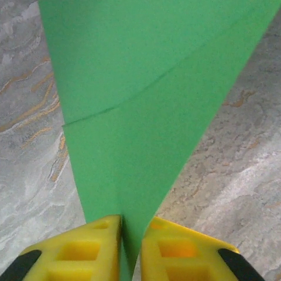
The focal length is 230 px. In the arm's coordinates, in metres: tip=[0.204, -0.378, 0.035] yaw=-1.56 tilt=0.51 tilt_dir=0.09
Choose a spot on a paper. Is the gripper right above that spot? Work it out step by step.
Paper: at (134, 117)
Where the gripper would land: (128, 227)
Error right in the picture ≈ 0.003 m
Error up in the picture ≈ 0.045 m
Picture right, in the arm's axes = (cos(yaw), sin(yaw)) = (cos(-1.56), sin(-1.56)) = (0.011, -1.000)
Picture up, in the arm's axes = (-sin(yaw), cos(yaw)) = (1.000, 0.011)
Move = error right · picture right + error up · picture up = 0.003 · (0.011, -1.000) + 0.045 · (1.000, 0.011) = (0.045, -0.003) m
Target = tip + move = (0.204, -0.378) + (0.045, -0.003) = (0.249, -0.381) m
Distance to move = √(0.045² + (-0.003)²) = 0.045 m
Lined up (within 0.02 m)? 0.045 ≥ 0.02, so no
